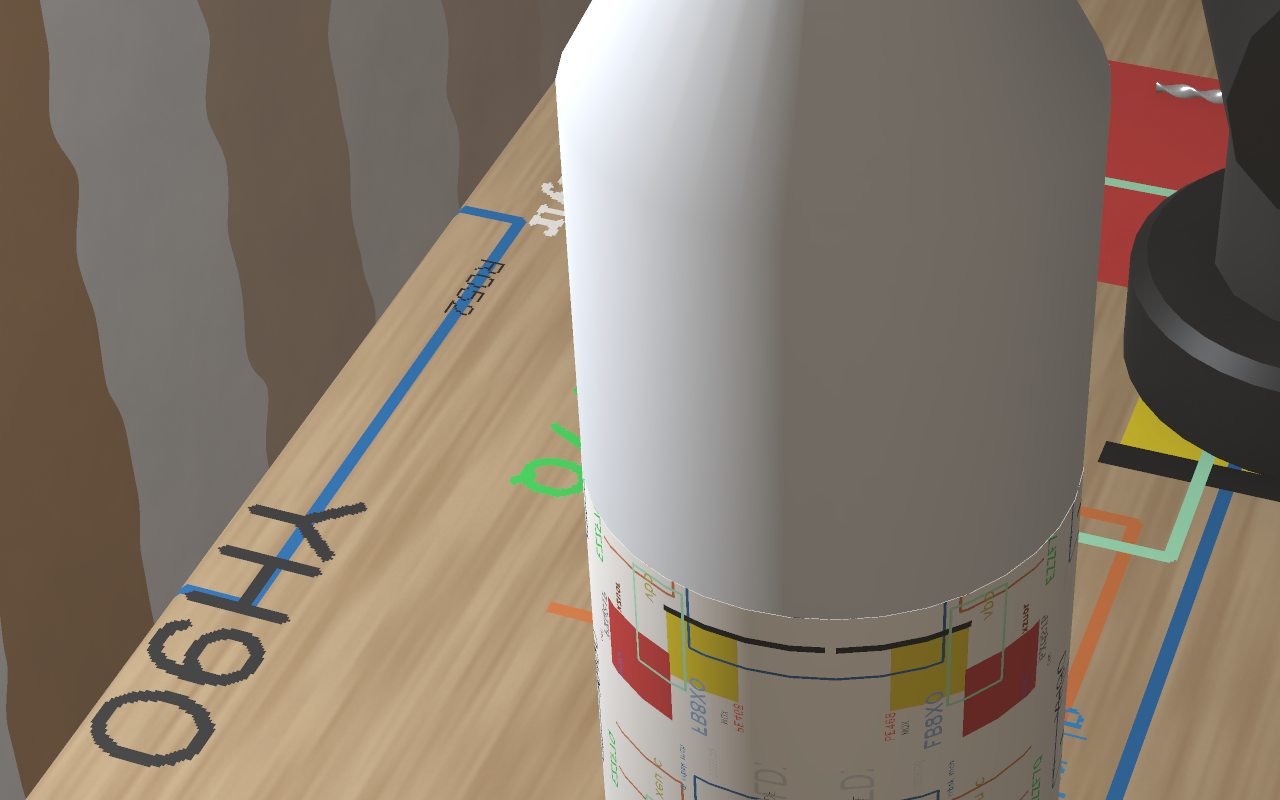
1. Give the depth of the point at (591, 529) relative to the camera. Give it in cm.
51.0 centimetres
2. What depth does the camera see the point at (198, 405) at, in cm?
134.5 centimetres
3. Okay, the point at (598, 776) versus the point at (904, 709): which one's closer to the camera?
the point at (904, 709)
4. Work out how far the point at (1146, 281) is from the point at (198, 405). Give it in cm.
69.1 centimetres
5. Which sits further from the lens, the point at (1146, 281) or the point at (996, 677)?
the point at (1146, 281)
6. Give me the depth of the point at (1083, 512). Give it in cm.
72.5 centimetres
7. How far apart, point to point, are the point at (1083, 512) and the point at (996, 677), in cm?
23.2 centimetres
